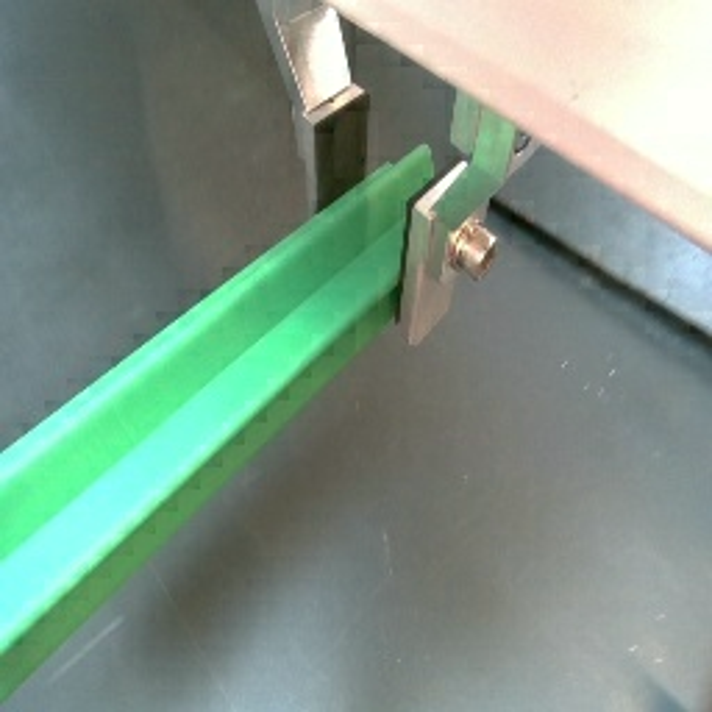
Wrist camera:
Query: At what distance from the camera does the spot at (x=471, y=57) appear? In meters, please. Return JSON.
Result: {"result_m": 0.069}
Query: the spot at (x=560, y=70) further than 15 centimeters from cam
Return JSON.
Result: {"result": false}
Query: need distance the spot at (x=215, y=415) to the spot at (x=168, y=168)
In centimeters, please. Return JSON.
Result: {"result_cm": 12.5}
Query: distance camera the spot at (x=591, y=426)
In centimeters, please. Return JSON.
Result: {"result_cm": 21.3}
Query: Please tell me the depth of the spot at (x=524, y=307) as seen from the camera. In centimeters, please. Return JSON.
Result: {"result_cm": 25.0}
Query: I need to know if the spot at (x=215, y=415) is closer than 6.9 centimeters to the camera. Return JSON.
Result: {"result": false}
